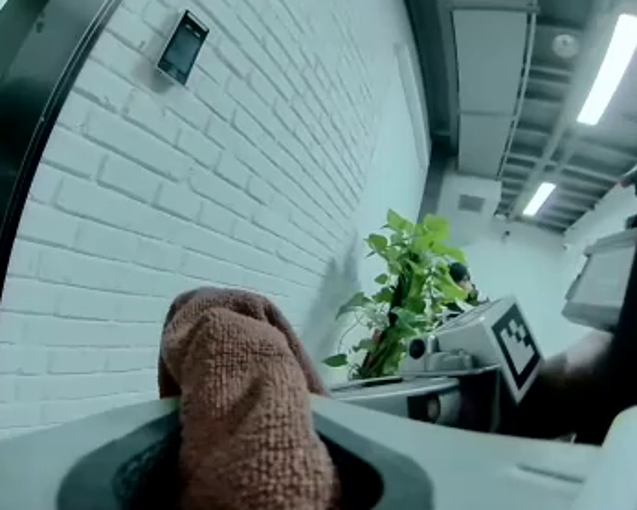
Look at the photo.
What's the distance to the cloth near (239, 422) from the camera position? No need to be exact. Reply in plain English. 61 millimeters.
is the camera less than 27 millimeters away from the spot at pixel (234, 413)
Reply YES or NO. NO
What's the camera's distance to the spot at pixel (347, 79)? No need to be exact. Reply in plain English. Somewhere near 1103 millimeters.
distance camera the spot at pixel (371, 134)
No need to be exact. Reply in plain English. 1481 millimeters from the camera.
Please tell me the depth of the spot at pixel (476, 184) as seen from the camera. No need to be exact. Reply in plain English. Around 3593 millimeters.
Looking at this photo, is the spot at pixel (50, 375) or the spot at pixel (432, 85) farther from where the picture was taken? Reply in plain English. The spot at pixel (432, 85).
Is the camera more than 2000 millimeters away from the spot at pixel (342, 99)? Reply YES or NO. NO
How far from the spot at pixel (476, 184) is the cloth near (239, 422)? No need to be exact. Reply in plain English. approx 4240 millimeters
